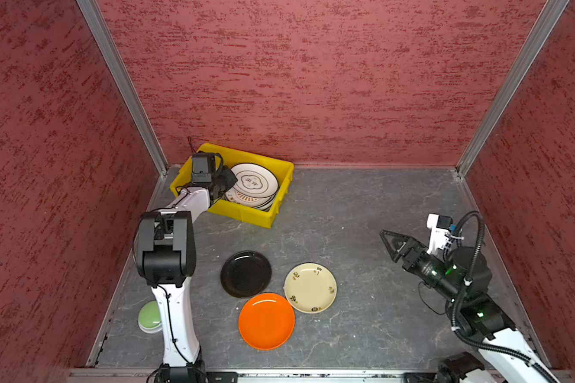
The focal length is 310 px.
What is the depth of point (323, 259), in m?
0.985
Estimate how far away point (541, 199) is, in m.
0.881
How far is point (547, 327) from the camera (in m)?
0.856
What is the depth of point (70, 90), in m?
0.780
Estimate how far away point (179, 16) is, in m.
0.850
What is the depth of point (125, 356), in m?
0.800
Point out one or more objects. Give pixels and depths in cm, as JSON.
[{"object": "orange plate", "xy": [266, 322], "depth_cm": 84.5}, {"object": "cream yellow plate", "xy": [311, 288], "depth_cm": 91.6}, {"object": "black plate", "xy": [245, 274], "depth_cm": 92.5}]
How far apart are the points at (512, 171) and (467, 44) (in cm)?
42.1
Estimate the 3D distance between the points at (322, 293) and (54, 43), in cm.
90.8
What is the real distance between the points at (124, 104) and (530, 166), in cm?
127.6
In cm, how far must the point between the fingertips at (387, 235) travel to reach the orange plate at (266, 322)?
39.7
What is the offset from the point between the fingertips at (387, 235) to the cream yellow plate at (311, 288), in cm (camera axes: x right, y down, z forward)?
-17.6, 17.4, 16.1
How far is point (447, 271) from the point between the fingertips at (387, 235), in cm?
17.6
